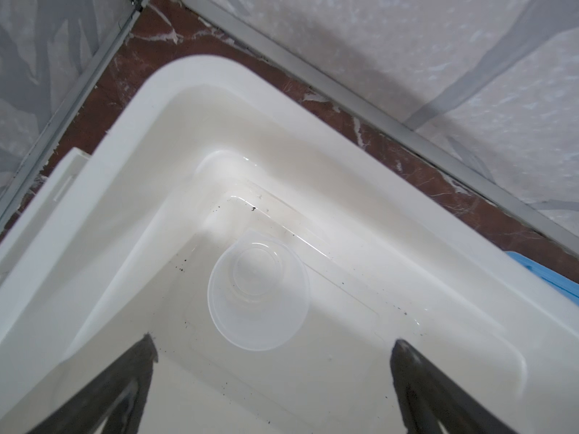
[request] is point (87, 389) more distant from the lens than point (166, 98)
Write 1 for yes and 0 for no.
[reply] 0
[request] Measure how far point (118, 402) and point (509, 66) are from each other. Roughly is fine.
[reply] Approximately 0.34 metres.
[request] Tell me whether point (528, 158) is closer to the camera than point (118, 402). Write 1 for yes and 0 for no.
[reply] 0
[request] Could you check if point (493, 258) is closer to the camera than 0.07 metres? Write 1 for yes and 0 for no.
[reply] 0
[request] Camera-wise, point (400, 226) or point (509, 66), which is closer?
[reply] Point (400, 226).
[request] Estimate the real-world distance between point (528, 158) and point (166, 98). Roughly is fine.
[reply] Approximately 0.38 metres.
